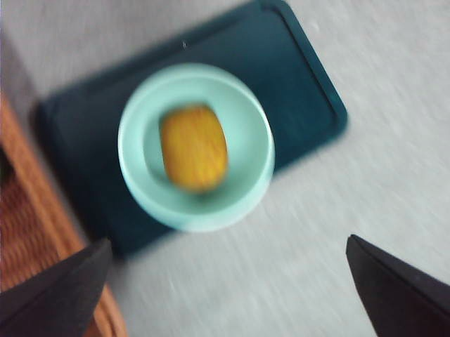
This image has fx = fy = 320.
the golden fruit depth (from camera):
264 mm
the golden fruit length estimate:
78 mm
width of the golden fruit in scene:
55 mm
